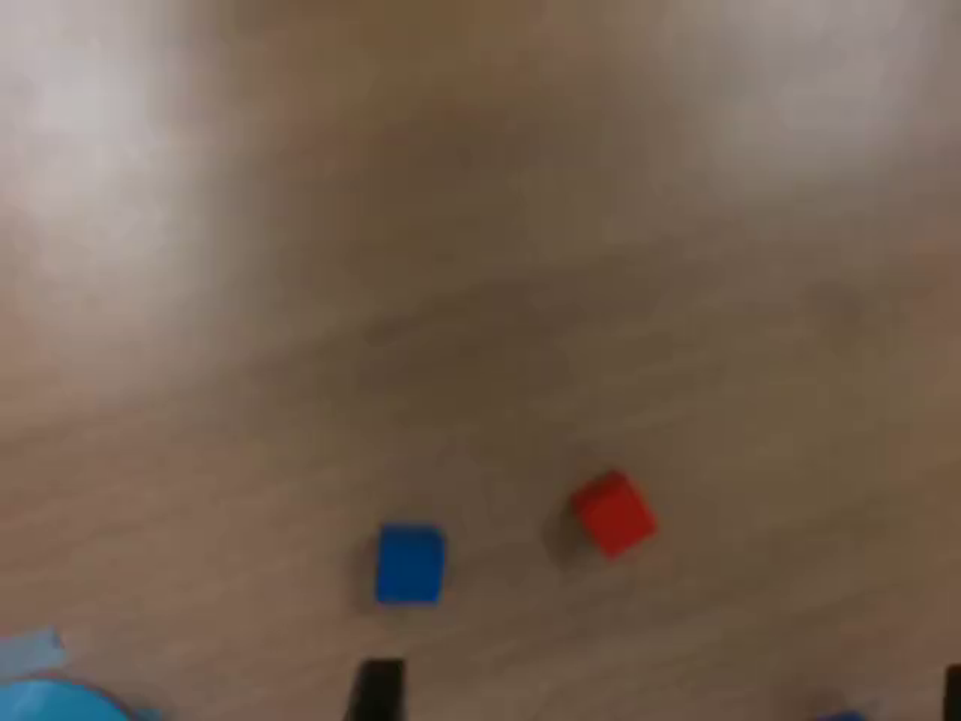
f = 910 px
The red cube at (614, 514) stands 2.7 centimeters high.
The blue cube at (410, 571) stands 2.8 centimeters high.
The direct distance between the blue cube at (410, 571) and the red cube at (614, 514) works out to 8.6 centimeters.
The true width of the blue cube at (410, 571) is 2.6 centimeters.
